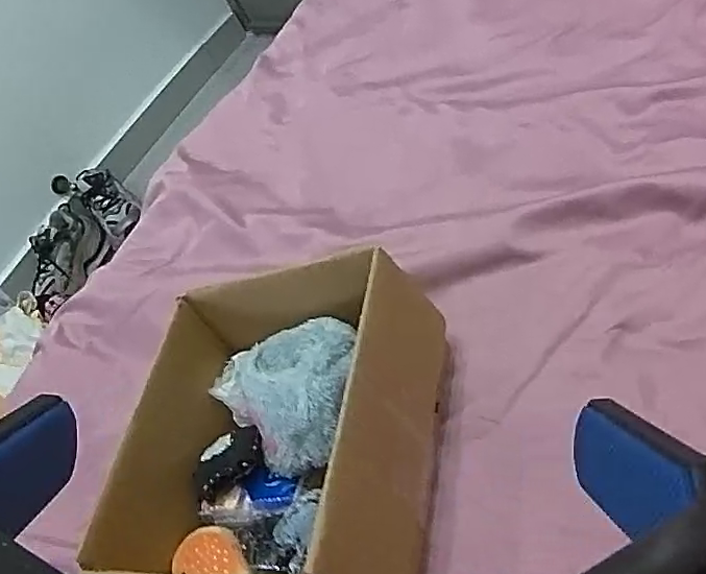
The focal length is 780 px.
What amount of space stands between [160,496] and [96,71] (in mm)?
1407

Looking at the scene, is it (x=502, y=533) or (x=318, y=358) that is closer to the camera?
(x=502, y=533)

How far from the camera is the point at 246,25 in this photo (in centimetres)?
190.7

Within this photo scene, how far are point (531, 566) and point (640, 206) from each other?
9.06 inches

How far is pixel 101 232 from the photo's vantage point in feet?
5.19

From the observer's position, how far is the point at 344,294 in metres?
0.46

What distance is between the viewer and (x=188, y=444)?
0.47m

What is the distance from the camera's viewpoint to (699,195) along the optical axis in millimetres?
440

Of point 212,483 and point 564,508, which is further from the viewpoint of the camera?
point 212,483

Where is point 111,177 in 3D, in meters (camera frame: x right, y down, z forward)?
(-0.496, -0.220, 1.539)

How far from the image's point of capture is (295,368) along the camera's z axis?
16.67 inches

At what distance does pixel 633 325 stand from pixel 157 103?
154.1 centimetres

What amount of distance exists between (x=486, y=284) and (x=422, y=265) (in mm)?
48

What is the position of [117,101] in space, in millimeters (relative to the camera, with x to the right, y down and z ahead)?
(-536, -416, 1684)

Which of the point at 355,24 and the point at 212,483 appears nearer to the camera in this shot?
the point at 212,483

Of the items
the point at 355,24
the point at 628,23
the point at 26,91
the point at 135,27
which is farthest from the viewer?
the point at 135,27

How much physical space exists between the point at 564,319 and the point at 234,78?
152.6 centimetres

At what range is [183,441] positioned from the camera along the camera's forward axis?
465 millimetres

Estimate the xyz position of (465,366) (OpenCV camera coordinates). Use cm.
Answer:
(6.7, 4.8, 46.1)

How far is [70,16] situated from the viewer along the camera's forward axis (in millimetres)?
1545

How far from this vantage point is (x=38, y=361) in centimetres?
65.4

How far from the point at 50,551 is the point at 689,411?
43.0 centimetres

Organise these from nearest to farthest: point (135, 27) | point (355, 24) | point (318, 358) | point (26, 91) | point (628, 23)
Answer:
point (318, 358) < point (628, 23) < point (355, 24) < point (26, 91) < point (135, 27)
